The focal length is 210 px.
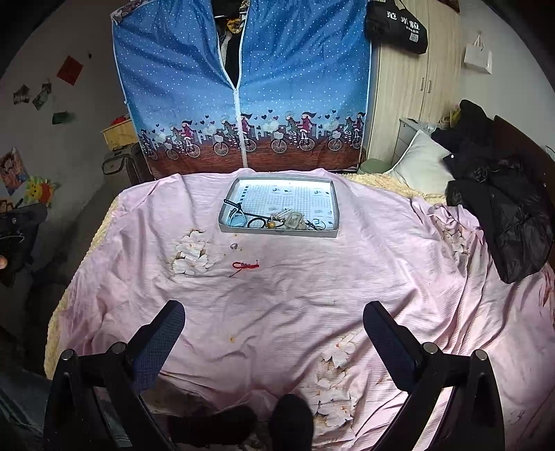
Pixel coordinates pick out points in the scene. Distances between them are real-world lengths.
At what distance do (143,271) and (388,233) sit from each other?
0.71m

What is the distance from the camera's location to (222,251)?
1.951 feet

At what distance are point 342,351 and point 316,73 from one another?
1.25m

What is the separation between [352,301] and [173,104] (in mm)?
1392

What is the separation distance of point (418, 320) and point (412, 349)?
0.43 m

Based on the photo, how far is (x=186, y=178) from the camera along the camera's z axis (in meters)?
0.82

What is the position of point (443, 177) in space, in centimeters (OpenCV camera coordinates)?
(76.9, -28.9, 70.6)

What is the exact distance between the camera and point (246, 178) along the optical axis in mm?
776

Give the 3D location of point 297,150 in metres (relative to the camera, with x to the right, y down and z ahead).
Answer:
(0.149, -0.580, 1.267)

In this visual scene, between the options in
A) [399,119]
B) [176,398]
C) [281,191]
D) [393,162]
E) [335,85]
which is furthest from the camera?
[393,162]

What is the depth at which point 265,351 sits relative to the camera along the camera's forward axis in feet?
1.27

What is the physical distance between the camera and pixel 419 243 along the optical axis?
0.52 meters

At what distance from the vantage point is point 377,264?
0.52m

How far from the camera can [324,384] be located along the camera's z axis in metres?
0.33

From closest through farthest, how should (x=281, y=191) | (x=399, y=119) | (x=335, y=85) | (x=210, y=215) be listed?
(x=210, y=215)
(x=281, y=191)
(x=335, y=85)
(x=399, y=119)

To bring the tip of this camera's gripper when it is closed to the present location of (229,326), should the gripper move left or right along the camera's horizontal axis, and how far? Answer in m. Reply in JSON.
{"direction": "left", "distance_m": 0.096}

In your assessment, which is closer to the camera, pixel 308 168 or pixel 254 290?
pixel 254 290

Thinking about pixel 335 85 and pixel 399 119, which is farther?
pixel 399 119

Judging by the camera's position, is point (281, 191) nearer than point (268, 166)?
Yes

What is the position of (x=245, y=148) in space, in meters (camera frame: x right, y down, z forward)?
(-0.185, -0.597, 1.266)

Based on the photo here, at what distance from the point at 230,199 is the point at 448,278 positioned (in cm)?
72.2

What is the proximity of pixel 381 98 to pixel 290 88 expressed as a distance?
594 millimetres

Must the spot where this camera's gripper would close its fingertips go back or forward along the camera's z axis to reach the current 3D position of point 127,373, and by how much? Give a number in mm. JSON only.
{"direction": "back", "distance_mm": 76}

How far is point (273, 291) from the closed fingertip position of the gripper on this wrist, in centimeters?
37.5

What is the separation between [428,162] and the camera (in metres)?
0.77

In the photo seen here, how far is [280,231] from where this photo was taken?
0.60 meters

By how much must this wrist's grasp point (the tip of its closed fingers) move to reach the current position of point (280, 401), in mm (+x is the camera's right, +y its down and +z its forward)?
(10, 255, 181)
